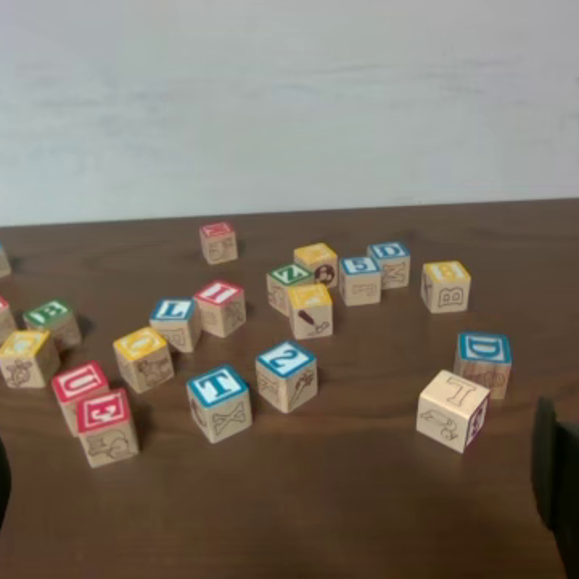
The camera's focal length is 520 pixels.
find the forward offset of the green-faced cube located at (291, 275) from the fingertips along the tool axis
Measure in millimetres.
About 323 millimetres
find the forward offset of the blue-numbered wooden cube located at (484, 348) from the fingertips along the tool axis
Measure in millimetres.
About 218 millimetres
find the forward offset of the block located at (219, 396) from the fingertips along the tool axis
Measure in millimetres.
About 186 millimetres
Sideways adjustment for the block located at (219, 396) (millimetres)?
30 millimetres left
How far laterally do the gripper fingers have to travel to be aligned with the blue-numbered wooden cube located at (484, 348) (millimetres)?
139 millimetres right
